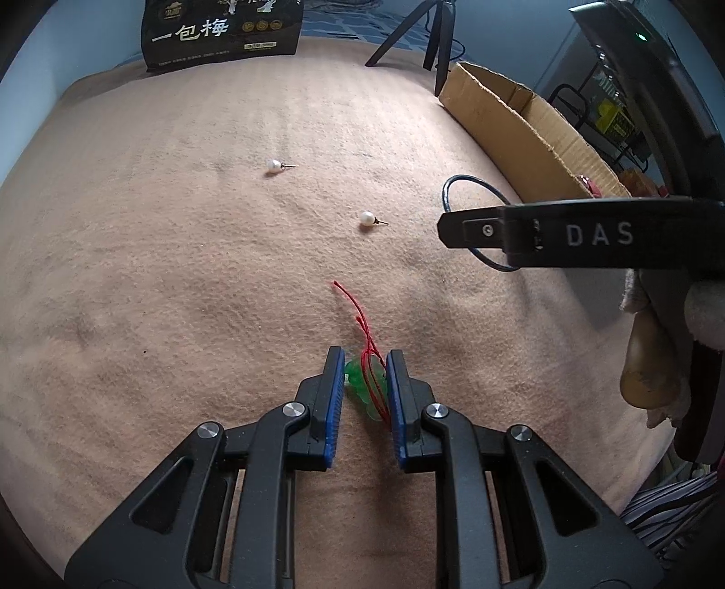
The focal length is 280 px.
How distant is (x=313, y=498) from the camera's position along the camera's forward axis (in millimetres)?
95

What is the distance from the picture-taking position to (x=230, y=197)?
15.3 cm

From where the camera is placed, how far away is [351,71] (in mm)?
289

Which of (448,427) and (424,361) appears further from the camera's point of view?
(424,361)

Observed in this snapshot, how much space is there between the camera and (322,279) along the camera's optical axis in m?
0.142

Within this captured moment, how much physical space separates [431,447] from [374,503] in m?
0.062

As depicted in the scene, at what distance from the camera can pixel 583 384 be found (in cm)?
15.0

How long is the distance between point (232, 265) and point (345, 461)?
0.111m

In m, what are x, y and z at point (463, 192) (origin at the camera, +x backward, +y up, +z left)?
(-0.202, 0.074, -0.079)

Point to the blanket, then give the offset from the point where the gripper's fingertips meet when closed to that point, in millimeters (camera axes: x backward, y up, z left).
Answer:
(181, 271), offset (5, 42, 97)

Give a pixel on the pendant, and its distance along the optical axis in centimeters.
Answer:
[362,385], 12.1 centimeters

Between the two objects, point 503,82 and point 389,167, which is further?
point 503,82

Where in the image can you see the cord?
(369, 340)

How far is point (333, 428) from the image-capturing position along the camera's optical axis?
0.077 meters

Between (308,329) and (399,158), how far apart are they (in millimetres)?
154

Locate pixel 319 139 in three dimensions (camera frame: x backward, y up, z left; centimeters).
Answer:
(-19.6, 11.4, 3.5)

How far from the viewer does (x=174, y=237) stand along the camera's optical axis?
0.437 feet

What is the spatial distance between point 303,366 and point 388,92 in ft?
1.010

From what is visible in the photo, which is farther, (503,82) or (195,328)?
(503,82)

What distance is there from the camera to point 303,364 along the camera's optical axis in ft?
0.399
